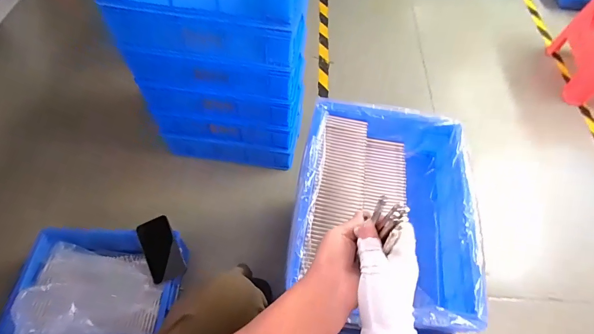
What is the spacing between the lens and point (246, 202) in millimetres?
1008

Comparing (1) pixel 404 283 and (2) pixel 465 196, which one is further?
(2) pixel 465 196

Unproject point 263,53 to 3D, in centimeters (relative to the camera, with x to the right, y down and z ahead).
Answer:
(-7.2, -24.7, 74.3)

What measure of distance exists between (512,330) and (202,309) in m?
1.456

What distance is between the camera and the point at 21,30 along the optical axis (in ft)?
4.237

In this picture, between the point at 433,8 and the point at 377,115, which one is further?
the point at 433,8

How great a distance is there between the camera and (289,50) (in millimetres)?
720

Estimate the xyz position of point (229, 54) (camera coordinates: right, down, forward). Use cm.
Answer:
(-15.2, -25.5, 77.7)

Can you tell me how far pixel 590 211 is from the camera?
45.54 inches

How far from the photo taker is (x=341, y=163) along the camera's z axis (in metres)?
0.659

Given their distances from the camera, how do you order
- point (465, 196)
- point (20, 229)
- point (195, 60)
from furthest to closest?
point (20, 229)
point (195, 60)
point (465, 196)

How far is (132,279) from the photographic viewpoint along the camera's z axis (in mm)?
768

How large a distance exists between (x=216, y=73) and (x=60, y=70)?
0.909 m

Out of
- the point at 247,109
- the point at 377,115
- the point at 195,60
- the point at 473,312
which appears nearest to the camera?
the point at 473,312

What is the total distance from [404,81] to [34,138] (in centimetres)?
141.8

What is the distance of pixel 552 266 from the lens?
124.7 cm

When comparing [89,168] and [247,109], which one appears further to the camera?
[89,168]

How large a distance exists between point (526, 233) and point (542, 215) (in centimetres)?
10.2

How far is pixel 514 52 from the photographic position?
151.2cm

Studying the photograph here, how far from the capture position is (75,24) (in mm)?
1468

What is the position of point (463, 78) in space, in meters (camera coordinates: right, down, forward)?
(0.860, -0.456, 1.716)

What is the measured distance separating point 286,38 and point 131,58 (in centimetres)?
37.2

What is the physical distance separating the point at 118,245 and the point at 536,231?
1515 mm
